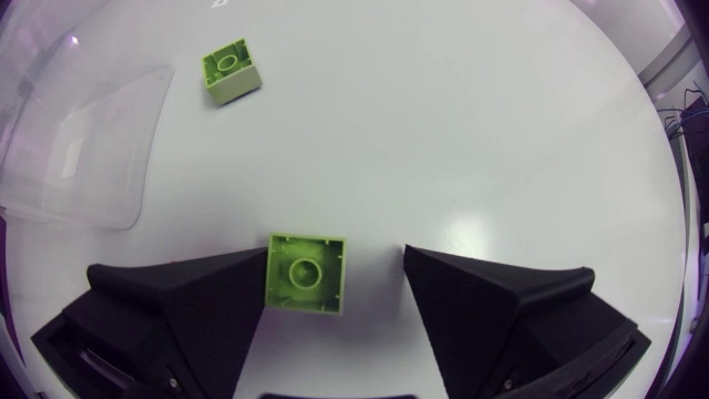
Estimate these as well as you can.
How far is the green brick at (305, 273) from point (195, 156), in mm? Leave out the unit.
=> 97
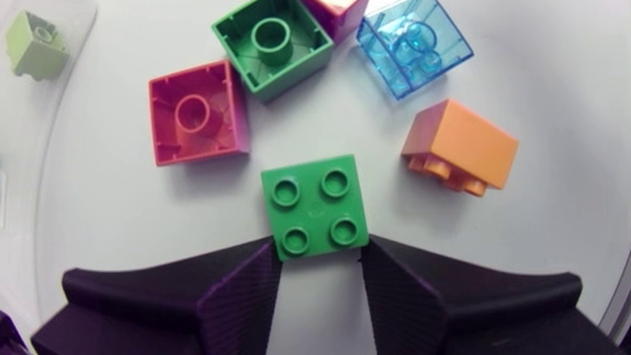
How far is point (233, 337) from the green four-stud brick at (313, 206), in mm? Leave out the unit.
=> 52
